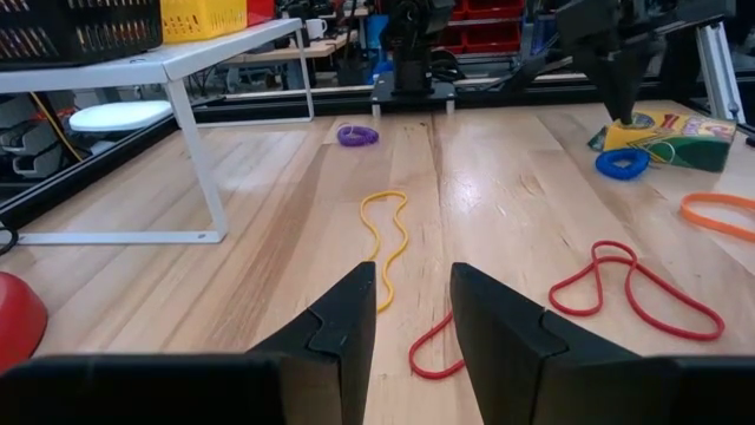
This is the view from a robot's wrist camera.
**Question:** How far forward of the tool tip is the yellow bin at x=197, y=19, along the tool axis?
[a] 10.2 inches
[b] 4.7 inches
**Answer:** a

**Question:** Which way must you shift to be aligned with the yellow bin at x=197, y=19: left or right?
[a] left
[b] right
**Answer:** a

**Question:** from the fingertips, is the black bin at x=59, y=33 under 20 inches away
[a] Yes
[b] No
**Answer:** a

**Question:** From the tips of the fingers, how far forward along the approach axis is the yellow-and-green crayon box at x=685, y=141?
[a] 40.7 inches
[b] 20.2 inches
[c] 10.0 inches
**Answer:** c

**Question:** So is the yellow-and-green crayon box at x=685, y=141 left of the fingers, or right of them?
[a] left
[b] right
**Answer:** b

